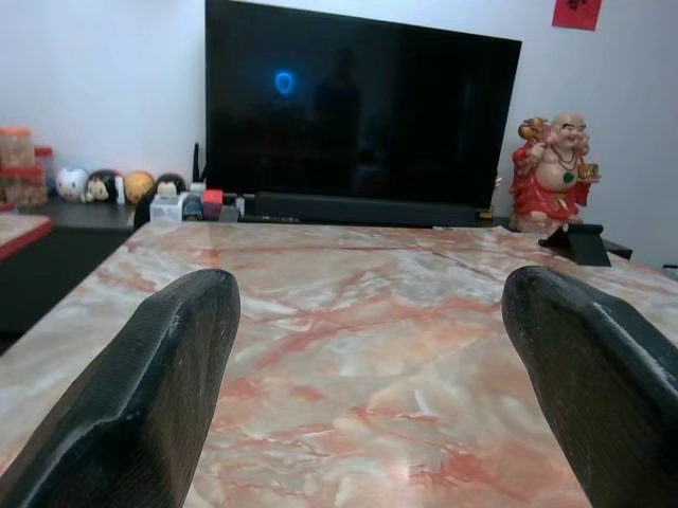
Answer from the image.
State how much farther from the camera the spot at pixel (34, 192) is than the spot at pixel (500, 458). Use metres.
~1.088 m
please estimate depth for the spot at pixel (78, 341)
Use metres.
~0.378 m
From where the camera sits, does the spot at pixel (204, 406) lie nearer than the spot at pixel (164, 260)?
Yep
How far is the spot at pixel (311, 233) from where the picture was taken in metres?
~0.788 m
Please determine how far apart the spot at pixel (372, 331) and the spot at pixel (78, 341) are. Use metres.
~0.267 m
